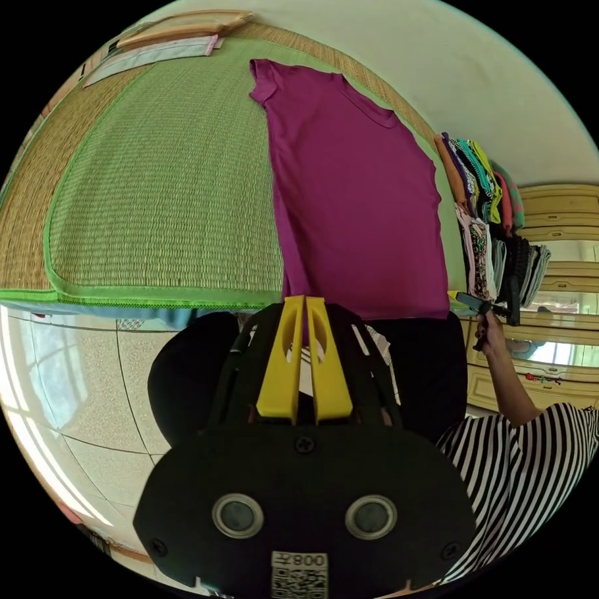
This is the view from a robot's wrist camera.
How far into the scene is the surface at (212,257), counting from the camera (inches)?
Roughly 8.3 in from the viewpoint.
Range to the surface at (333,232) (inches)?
Estimated at 12.2 in.
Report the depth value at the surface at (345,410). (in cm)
About 6.0 cm from the camera.
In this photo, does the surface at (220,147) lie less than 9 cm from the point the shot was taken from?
No
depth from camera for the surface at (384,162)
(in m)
Maybe 0.386 m.
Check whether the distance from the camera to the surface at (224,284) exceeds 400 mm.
No
